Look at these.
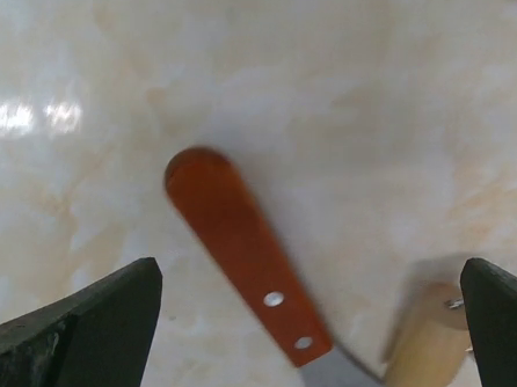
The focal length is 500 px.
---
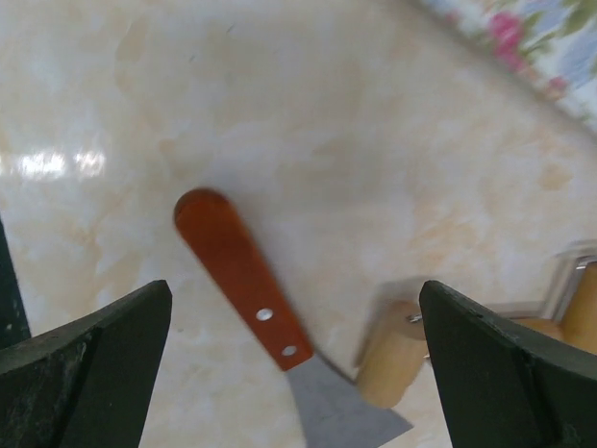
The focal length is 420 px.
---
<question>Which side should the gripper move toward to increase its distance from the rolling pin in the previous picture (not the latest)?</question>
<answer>left</answer>
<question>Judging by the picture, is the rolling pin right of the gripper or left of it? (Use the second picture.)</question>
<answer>right</answer>
